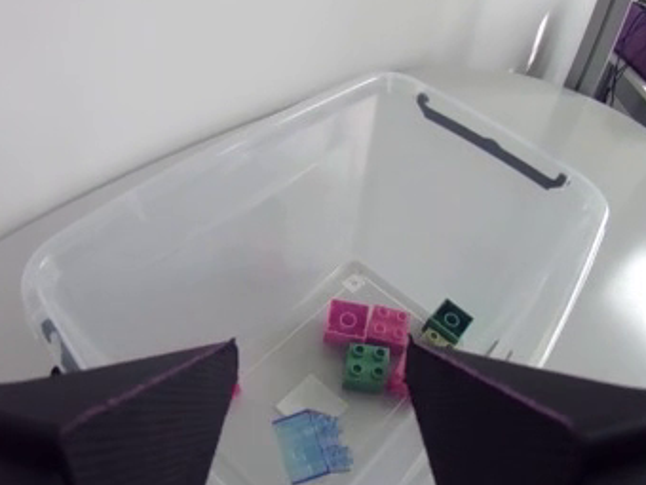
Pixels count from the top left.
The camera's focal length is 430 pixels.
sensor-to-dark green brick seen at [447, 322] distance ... 0.342 m
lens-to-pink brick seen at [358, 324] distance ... 0.338 m
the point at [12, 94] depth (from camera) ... 0.312 m
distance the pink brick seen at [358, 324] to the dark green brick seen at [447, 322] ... 0.075 m
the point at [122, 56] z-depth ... 0.376 m
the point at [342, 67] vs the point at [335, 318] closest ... the point at [335, 318]
